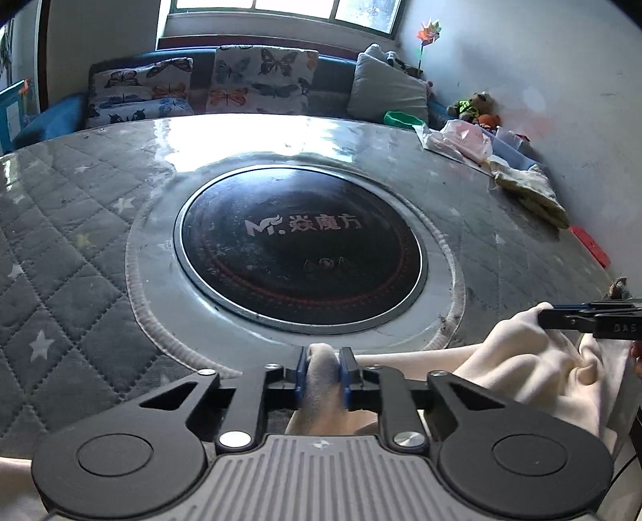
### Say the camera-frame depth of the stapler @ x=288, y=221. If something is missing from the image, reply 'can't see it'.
can't see it

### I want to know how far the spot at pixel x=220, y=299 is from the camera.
Around 0.199 meters.

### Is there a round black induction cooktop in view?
Yes.

